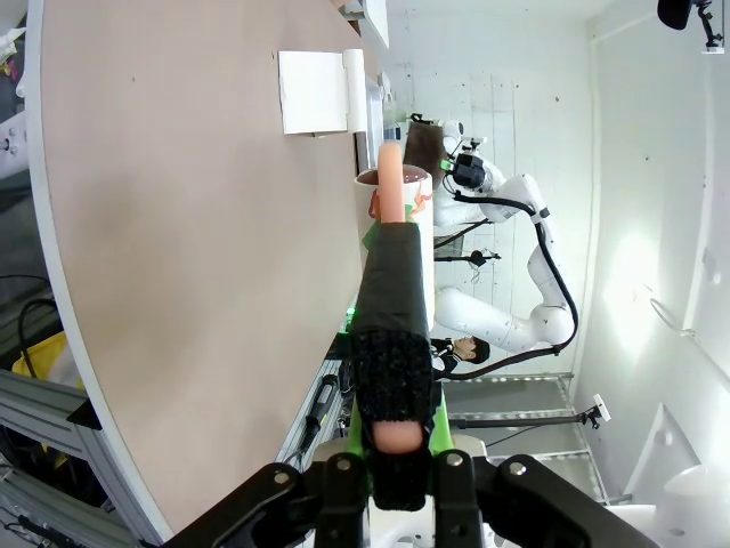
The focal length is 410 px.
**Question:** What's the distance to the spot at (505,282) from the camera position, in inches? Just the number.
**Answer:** 155.8

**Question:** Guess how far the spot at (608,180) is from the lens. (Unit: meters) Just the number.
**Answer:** 3.195

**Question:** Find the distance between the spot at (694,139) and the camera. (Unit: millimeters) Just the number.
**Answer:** 1831

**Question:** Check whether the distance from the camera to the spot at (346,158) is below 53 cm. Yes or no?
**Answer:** No

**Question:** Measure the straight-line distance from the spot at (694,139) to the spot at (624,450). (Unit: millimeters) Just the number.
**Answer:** 2365

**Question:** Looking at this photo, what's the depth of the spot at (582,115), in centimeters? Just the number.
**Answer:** 337.2

